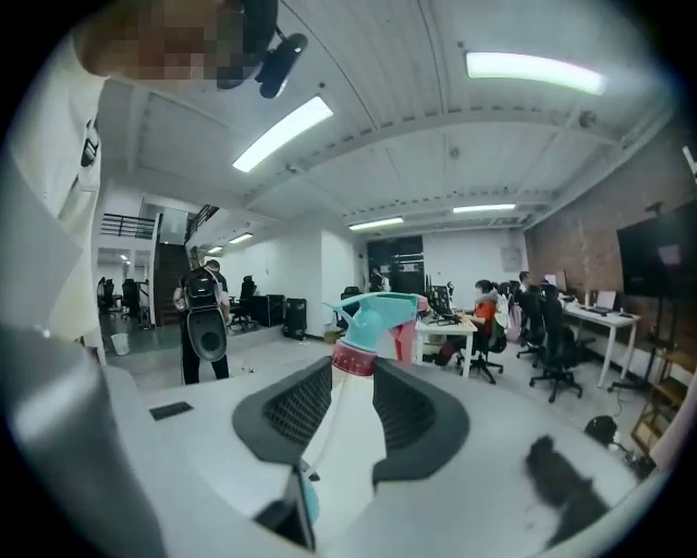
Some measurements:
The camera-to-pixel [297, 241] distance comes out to three hundred seventy centimetres.
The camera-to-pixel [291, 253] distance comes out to three hundred seventy-four centimetres.
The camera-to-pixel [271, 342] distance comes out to three hundred twelve centimetres.
